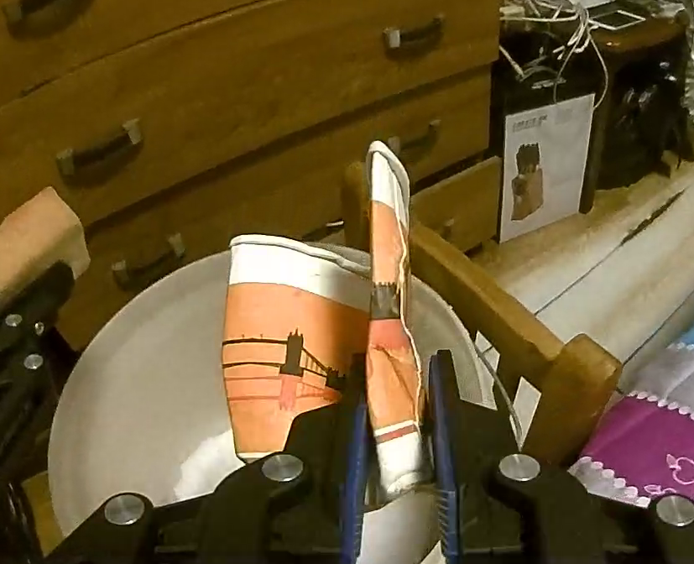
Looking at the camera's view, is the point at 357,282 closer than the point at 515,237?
Yes

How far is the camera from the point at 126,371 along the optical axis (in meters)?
0.314

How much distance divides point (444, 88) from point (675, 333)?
2.087 feet

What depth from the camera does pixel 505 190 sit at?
3.158ft

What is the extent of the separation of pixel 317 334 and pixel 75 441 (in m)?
0.214

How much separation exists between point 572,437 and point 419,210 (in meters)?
0.642

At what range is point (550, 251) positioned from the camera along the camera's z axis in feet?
3.363

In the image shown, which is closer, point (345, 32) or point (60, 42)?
point (60, 42)

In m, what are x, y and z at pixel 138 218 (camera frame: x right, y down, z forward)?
(-0.269, -0.076, 0.621)

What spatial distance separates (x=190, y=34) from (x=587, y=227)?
0.915 meters

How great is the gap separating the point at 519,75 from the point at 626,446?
0.760 m

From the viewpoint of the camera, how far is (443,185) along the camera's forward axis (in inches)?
34.02

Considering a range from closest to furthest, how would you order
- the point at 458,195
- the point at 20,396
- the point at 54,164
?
the point at 20,396 → the point at 54,164 → the point at 458,195

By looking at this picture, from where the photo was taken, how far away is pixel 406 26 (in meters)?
0.647

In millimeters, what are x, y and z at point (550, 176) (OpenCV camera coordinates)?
(415, -212, 981)

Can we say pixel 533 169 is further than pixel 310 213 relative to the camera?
Yes

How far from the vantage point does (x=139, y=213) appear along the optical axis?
0.618 metres

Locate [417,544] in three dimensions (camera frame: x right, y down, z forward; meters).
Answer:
(0.041, 0.169, 0.299)

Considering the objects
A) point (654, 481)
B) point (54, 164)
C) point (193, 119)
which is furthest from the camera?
point (193, 119)

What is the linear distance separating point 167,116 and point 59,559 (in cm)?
57.3

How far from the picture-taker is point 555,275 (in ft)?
3.225

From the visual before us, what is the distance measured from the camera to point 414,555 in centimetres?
29.4

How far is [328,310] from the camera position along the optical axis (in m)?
0.141
